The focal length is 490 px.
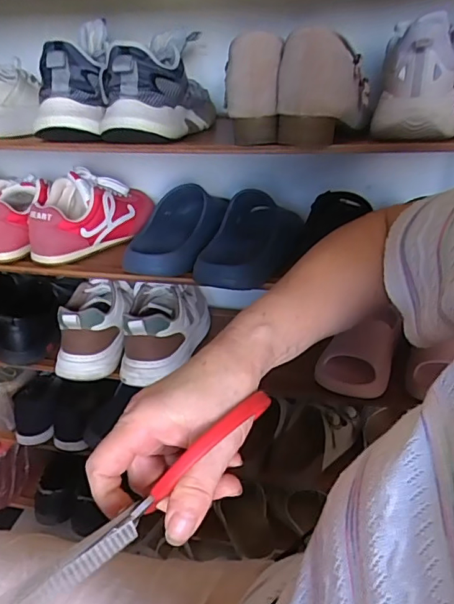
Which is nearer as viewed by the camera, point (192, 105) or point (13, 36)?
point (192, 105)

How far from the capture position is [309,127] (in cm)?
50.4

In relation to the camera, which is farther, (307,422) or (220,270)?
(307,422)

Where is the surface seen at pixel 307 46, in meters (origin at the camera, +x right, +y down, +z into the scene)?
(0.078, -0.248, 0.475)

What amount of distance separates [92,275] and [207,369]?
1.439ft

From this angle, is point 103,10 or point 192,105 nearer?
point 192,105

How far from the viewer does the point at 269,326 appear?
307mm

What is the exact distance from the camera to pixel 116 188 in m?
0.741

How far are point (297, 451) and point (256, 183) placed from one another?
1.472ft

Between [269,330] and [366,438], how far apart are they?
0.610m

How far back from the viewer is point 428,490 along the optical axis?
0.220 metres

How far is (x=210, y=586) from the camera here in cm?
42.1

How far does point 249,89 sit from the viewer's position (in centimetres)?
50.2

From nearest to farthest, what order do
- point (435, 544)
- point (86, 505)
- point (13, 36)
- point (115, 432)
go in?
point (435, 544)
point (115, 432)
point (13, 36)
point (86, 505)

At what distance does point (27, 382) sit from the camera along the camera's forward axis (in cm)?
90.1

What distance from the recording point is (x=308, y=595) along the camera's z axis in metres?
0.266

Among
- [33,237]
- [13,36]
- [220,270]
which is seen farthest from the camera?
[13,36]

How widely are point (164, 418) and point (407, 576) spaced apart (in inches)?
5.32

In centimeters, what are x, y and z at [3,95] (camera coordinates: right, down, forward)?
(-28.3, -26.2, 61.9)

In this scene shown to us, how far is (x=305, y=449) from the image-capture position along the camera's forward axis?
81.6cm

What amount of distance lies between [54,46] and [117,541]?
0.521m

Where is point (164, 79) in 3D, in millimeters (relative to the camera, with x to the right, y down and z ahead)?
(-72, -255, 560)

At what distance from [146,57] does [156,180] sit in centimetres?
32.5
